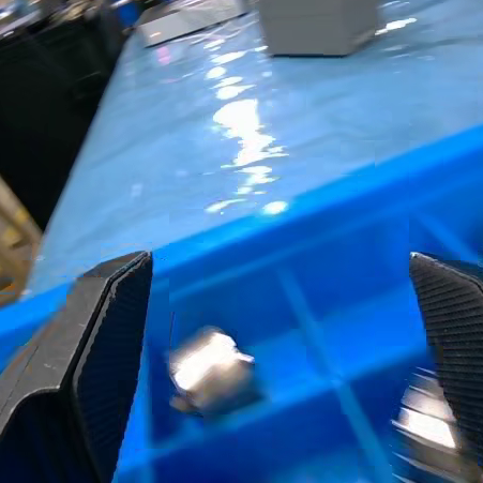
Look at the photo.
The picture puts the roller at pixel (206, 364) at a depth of 132 mm.
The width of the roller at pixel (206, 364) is 27 mm.
